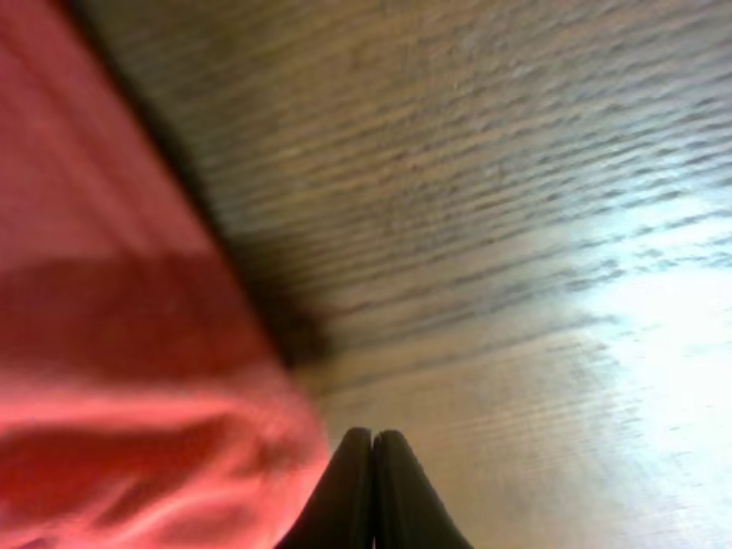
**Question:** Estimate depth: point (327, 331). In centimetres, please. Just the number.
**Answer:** 10.6

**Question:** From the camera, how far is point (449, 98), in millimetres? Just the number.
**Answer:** 80

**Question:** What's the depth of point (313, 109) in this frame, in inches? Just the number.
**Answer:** 3.2

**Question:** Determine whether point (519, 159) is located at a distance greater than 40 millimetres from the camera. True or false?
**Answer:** true

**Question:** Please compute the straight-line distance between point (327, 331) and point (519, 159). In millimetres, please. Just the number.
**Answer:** 52

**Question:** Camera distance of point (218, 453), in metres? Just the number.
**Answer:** 0.116

